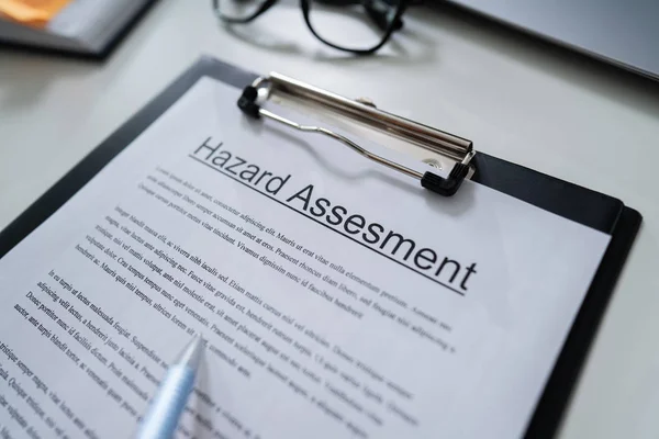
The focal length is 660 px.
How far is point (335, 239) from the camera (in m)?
0.27
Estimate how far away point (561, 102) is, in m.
0.31
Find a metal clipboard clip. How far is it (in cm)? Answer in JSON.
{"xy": [372, 121], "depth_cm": 30.4}
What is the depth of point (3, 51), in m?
0.39
